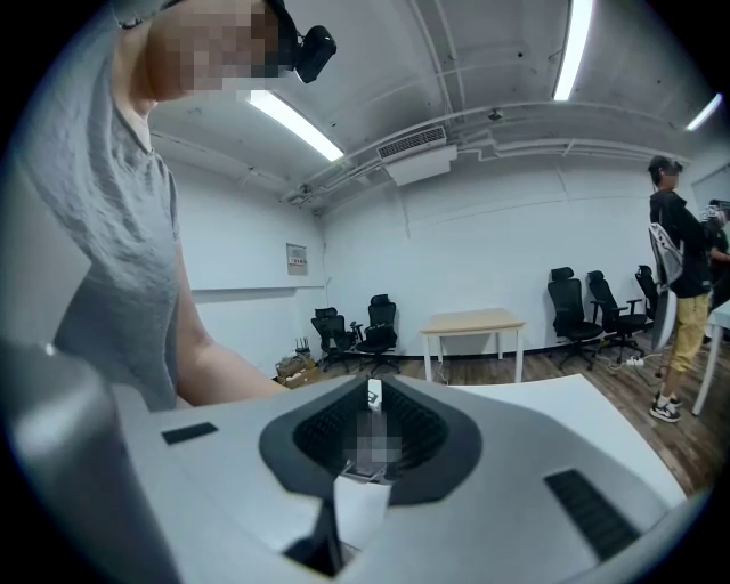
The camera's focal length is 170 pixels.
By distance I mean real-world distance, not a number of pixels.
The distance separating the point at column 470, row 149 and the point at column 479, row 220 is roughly 93 centimeters.
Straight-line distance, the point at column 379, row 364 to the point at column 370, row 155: 308 centimeters.
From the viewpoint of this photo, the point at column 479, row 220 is 202 centimeters away.
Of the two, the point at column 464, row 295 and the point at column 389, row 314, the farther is the point at column 389, row 314.
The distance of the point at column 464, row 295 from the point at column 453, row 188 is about 156 centimeters.
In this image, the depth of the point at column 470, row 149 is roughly 155 centimeters.
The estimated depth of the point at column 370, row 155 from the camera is 217 centimeters.
